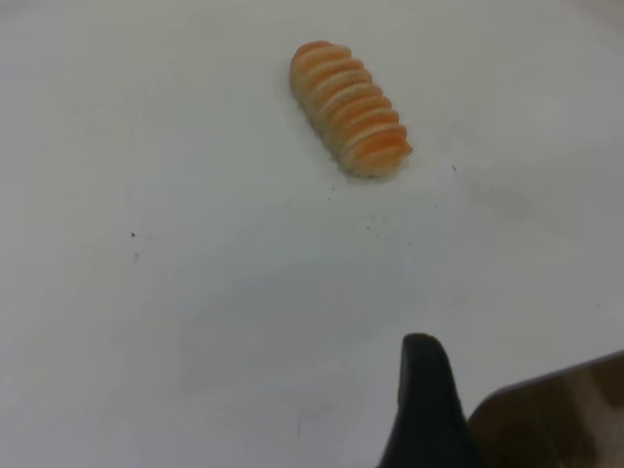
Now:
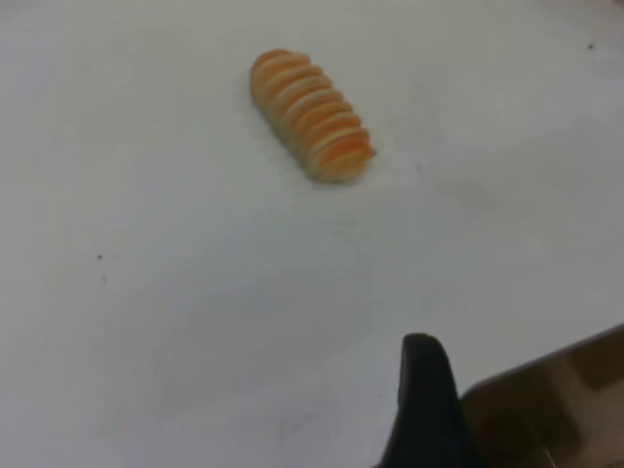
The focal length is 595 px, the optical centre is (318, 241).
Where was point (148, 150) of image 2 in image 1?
[185, 135]
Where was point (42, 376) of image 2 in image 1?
[69, 349]
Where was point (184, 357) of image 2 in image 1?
[208, 341]
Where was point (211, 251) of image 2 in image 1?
[240, 238]
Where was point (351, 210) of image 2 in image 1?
[383, 206]
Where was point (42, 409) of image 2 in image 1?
[67, 381]
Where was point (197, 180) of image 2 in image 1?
[231, 167]
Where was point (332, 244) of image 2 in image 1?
[362, 239]
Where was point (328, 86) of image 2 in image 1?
[367, 80]
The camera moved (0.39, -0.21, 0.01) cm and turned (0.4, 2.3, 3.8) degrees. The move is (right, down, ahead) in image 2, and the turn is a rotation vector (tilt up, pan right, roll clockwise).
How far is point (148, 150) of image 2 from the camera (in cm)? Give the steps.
Same point in image 1: (185, 135)
Lens distortion: small
Without the rotation = (185, 135) rotated by (-0.4, -2.3, -3.8) degrees = (153, 148)
Parallax in x = 153 - 148 = 5 px, too small to triangulate
Depth by eye ≈ 52.9 cm
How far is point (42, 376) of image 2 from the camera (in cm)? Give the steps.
Same point in image 1: (69, 349)
Lens distortion: small
Without the rotation = (69, 349) rotated by (-0.4, -2.3, -3.8) degrees = (48, 373)
Parallax in x = 48 - 42 = 6 px, too small to triangulate
Depth by eye ≈ 43.8 cm
